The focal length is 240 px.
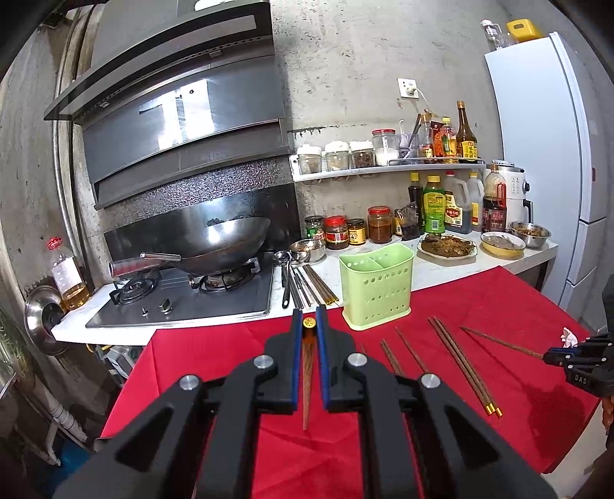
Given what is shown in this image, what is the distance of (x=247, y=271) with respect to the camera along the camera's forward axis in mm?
737

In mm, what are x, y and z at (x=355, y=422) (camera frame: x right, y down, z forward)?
(69, 227, 267)

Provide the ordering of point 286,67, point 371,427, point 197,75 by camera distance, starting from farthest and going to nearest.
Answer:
point 286,67, point 197,75, point 371,427

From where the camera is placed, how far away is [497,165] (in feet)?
2.148

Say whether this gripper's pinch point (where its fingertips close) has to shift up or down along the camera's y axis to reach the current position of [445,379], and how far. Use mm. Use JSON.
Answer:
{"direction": "down", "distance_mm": 157}

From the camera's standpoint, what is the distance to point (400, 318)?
18.08 inches

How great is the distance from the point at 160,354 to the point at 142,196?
0.708m

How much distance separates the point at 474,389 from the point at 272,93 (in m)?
0.948

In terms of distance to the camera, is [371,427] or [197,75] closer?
[371,427]

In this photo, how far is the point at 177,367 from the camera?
0.396 metres

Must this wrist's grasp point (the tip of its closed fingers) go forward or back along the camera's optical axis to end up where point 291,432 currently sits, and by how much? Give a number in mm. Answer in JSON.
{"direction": "forward", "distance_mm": 135}

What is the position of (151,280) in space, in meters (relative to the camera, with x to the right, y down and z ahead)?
(-0.607, 0.087, 0.783)

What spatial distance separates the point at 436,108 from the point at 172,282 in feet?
4.229

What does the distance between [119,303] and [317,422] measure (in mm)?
811

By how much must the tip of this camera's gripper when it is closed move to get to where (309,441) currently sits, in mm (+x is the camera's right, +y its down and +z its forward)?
(5, 210, 117)

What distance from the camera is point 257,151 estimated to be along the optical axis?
76.5cm

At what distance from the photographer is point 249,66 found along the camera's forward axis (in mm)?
607

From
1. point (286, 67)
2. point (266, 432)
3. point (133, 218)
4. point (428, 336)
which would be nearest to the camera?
point (266, 432)

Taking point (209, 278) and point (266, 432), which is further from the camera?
point (209, 278)

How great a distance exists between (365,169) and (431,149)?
1.012ft

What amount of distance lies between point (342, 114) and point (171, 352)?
0.926 m

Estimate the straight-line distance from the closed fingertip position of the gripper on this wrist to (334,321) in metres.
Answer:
0.380

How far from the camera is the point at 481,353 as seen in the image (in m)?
0.311

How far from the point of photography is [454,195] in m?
0.819

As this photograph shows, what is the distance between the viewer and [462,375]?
286 millimetres

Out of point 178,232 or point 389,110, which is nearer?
point 389,110

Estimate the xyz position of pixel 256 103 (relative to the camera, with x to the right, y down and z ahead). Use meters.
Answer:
(-0.172, -0.533, 0.675)
